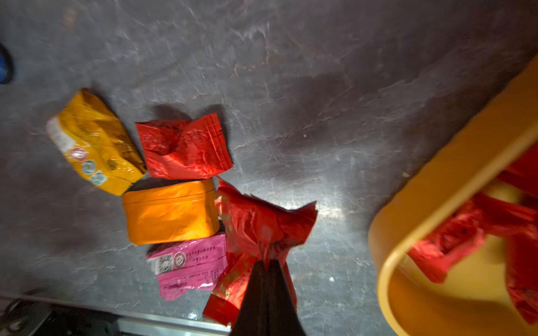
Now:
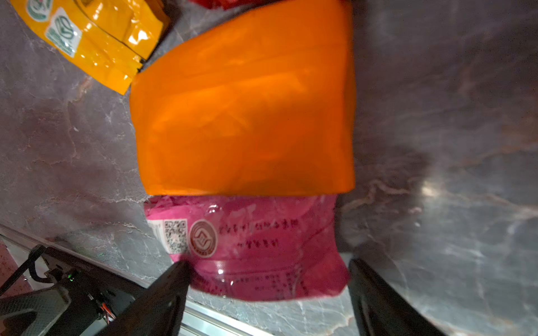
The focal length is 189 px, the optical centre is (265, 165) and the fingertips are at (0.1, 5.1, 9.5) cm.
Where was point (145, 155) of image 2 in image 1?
[135, 228]
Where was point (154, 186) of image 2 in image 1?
[140, 240]
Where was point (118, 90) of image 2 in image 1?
[116, 193]
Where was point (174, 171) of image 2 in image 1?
[149, 234]
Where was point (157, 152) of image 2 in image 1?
[141, 227]
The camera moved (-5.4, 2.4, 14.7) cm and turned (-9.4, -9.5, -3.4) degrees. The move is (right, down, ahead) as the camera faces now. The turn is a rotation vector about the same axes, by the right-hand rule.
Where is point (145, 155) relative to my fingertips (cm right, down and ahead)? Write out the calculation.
In image 1: (135, 228)
Lens distortion: small
Without the rotation = (135, 228) rotated by (9.4, 9.5, 3.4) degrees = (178, 185)
Shift in x = 178 - 145 = 33 px
Pixels from centre = 178 - 265 = -87 px
Depth = (focal length × move right - pixels from centre × move ahead) / shift = (189 × (-5.4) - (-87) × 14.7) / 33 = (-1020.6 - (-1278.9)) / 33 = 258.3 / 33 = 7.8 cm
Right of the camera = (x - centre x) × depth / focal length = (145 - 265) × 7.8 / 189 = -5.0 cm
Down from the camera = (y - centre y) × depth / focal length = (155 - 165) × 7.8 / 189 = -0.4 cm
Offset = (right, down, depth) - fingertips = (-5.0, -0.4, 7.8) - (0.1, 5.1, 9.5) = (-5.1, -5.5, -1.7) cm
Would the fingertips close on that exact spot? no
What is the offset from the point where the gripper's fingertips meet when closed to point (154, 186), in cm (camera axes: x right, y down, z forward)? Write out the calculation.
In image 1: (140, 240)
Lens distortion: small, but non-square pixels can throw off triangulation
Estimated depth ≈ 8.3 cm
Right of the camera = (x - centre x) × depth / focal length = (154 - 265) × 8.3 / 189 = -4.9 cm
Down from the camera = (y - centre y) × depth / focal length = (186 - 165) × 8.3 / 189 = 0.9 cm
Offset = (right, down, depth) - fingertips = (-4.9, 0.9, 8.3) - (0.1, 5.1, 9.5) = (-5.0, -4.2, -1.2) cm
Would the fingertips close on that exact spot? no
